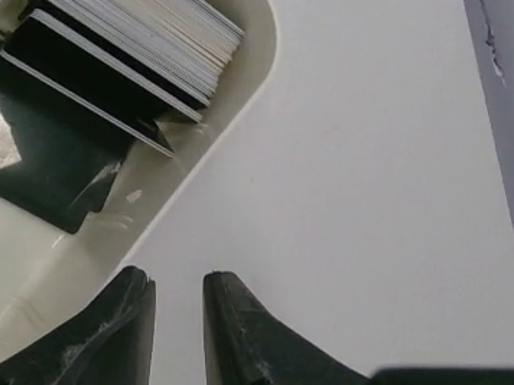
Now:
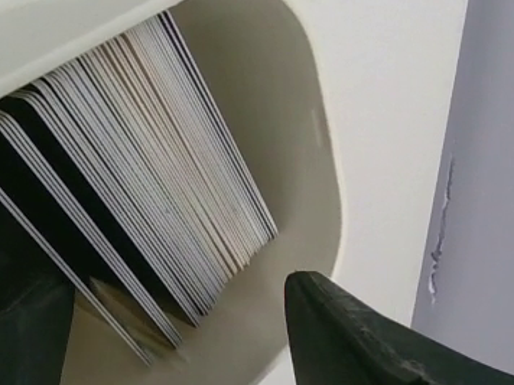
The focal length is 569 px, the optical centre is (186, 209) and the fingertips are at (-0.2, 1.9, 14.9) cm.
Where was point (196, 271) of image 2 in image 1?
[192, 71]
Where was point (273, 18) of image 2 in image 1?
out of view
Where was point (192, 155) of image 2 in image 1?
[157, 0]
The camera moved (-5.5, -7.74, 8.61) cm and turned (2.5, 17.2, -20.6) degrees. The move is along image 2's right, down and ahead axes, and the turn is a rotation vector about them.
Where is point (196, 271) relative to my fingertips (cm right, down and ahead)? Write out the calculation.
In image 1: (192, 71)
Lens distortion: small
With the camera's turn undone = (192, 71) rotated by (-2.5, -17.2, 20.6) degrees = (67, 73)
Disparity in y = 73 − 271 = -198 px
Pixels from centre = 73 − 209 = -136 px
Depth = (focal length × move down − pixels from centre × move ahead) ÷ disparity = (569 × (-7.74) − (-136) × 8.61) ÷ (-198) = (-4404.06 − (-1170.96)) ÷ (-198) = -3233.1 ÷ (-198) = 16.3 cm
Right of the camera = (x − centre x) × depth ÷ focal length = (196 − 186) × 16.3 ÷ 569 = 0.3 cm
Down from the camera = (y − centre y) × depth ÷ focal length = (271 − 209) × 16.3 ÷ 569 = 1.8 cm
From the fingertips = (right, down, depth) − fingertips = (0.3, 1.8, 16.3) − (-0.2, 1.9, 14.9) = (0.5, -0.1, 1.4) cm
Between the fingers? maybe
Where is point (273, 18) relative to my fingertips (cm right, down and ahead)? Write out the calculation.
In image 1: out of view, so can't triangulate
Estimated depth ≈ 13.7 cm
Right of the camera = (x − centre x) × depth ÷ focal length = (273 − 186) × 13.7 ÷ 569 = 2.1 cm
Down from the camera = (y − centre y) × depth ÷ focal length = (18 − 209) × 13.7 ÷ 569 = -4.6 cm
From the fingertips = (right, down, depth) − fingertips = (2.1, -4.6, 13.7) − (-0.2, 1.9, 14.9) = (2.3, -6.5, -1.2) cm
Between the fingers? no
